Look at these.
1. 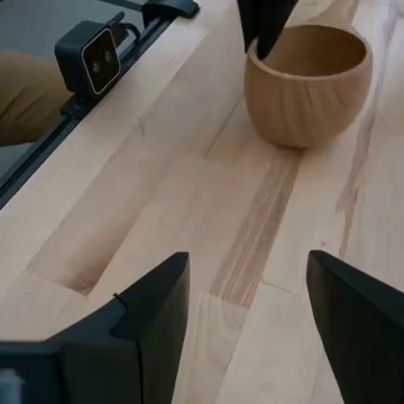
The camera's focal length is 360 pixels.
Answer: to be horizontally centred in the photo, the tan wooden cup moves left.
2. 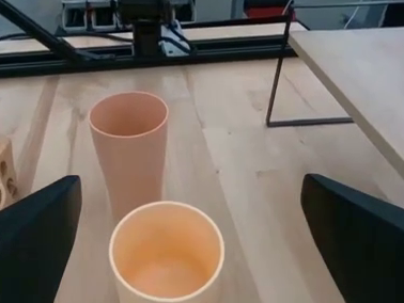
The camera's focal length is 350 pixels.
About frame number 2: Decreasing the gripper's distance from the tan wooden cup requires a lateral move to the left.
